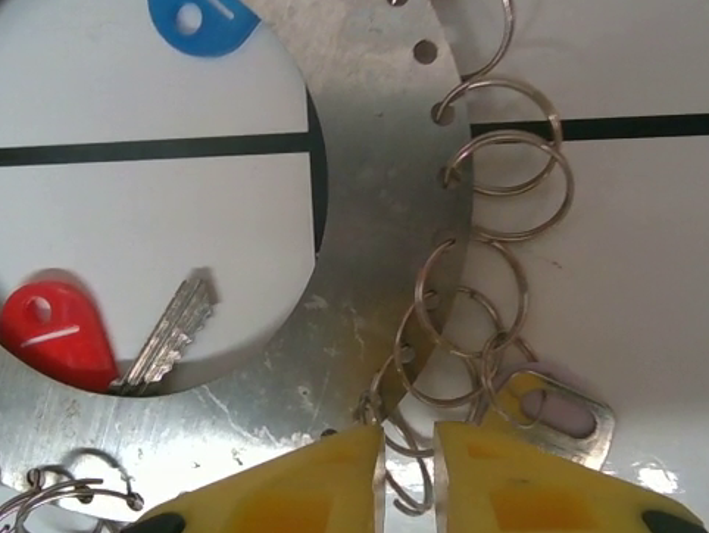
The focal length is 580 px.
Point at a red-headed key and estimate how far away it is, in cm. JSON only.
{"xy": [49, 321], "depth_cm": 12.4}
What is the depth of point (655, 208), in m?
0.11
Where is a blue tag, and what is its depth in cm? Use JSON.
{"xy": [196, 15], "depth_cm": 11.4}
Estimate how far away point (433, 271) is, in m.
0.11
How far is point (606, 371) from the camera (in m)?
0.11
